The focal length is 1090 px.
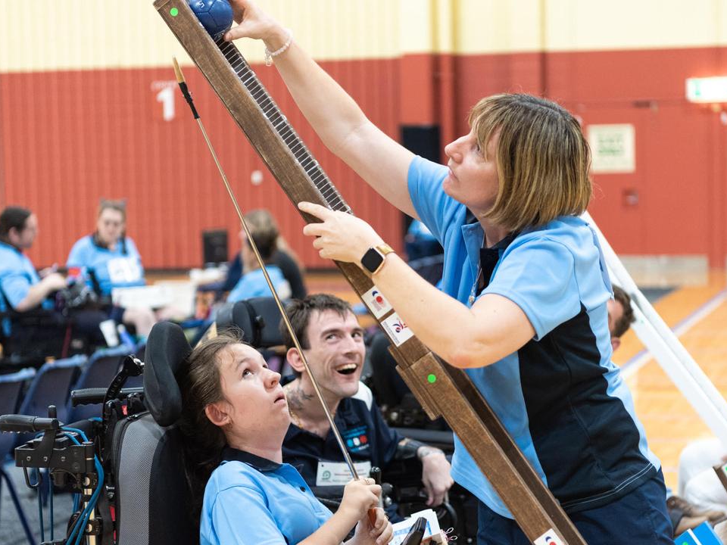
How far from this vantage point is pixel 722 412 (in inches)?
120

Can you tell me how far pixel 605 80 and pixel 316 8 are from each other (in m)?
4.08

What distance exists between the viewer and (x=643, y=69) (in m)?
14.1

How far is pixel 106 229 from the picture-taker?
7.78 m

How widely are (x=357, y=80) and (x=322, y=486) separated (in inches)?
495

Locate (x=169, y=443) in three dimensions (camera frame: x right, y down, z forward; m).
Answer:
(-0.37, 0.32, 2.07)

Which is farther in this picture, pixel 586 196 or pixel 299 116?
pixel 299 116

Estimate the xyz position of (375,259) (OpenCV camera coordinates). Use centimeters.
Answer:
(2, -2, 161)

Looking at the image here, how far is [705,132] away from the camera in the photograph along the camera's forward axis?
549 inches

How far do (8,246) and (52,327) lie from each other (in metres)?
0.59

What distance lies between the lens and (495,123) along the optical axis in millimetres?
1710

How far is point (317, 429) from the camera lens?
3.05 meters

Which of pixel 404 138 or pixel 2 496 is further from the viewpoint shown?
pixel 404 138

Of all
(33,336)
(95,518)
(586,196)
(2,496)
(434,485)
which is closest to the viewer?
(586,196)

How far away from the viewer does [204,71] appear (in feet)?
6.10

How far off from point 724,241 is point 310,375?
12.9 metres

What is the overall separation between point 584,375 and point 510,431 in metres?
0.15

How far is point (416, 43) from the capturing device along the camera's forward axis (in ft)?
47.3

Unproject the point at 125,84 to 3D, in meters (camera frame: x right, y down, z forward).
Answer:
(-3.40, -2.69, 15.68)

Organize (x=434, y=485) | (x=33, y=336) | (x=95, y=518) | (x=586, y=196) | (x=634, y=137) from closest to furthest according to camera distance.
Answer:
(x=586, y=196), (x=95, y=518), (x=434, y=485), (x=33, y=336), (x=634, y=137)

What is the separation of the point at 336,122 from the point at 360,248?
0.47 m

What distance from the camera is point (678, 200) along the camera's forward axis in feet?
46.2

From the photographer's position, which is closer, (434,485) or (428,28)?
(434,485)
